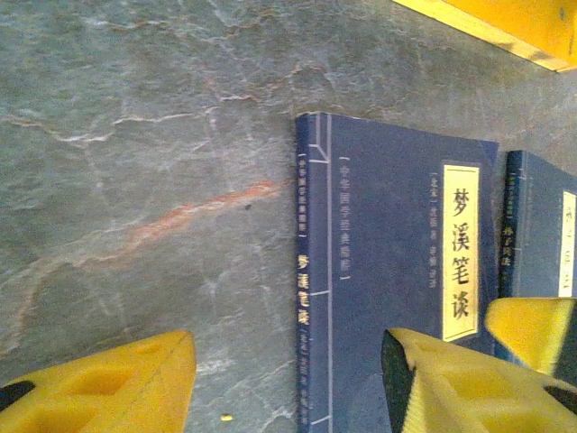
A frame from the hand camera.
1. Is the book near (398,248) farther from the right or left edge of the photo?
left
2. To put the book dead centre, is aiming the camera a bit more to the left the correct fix?
no
